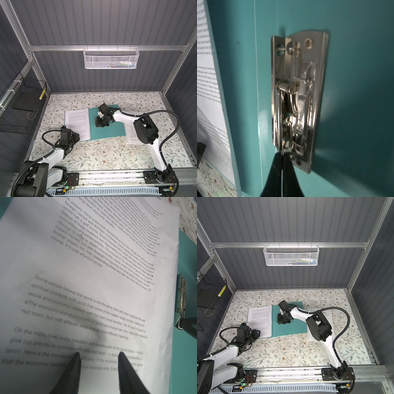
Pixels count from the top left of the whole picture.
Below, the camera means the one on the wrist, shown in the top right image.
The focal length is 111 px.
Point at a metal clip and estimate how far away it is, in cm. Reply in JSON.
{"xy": [299, 95], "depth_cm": 7.7}
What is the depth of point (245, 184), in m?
0.159
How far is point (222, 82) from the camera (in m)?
0.124
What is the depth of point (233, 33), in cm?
9.4
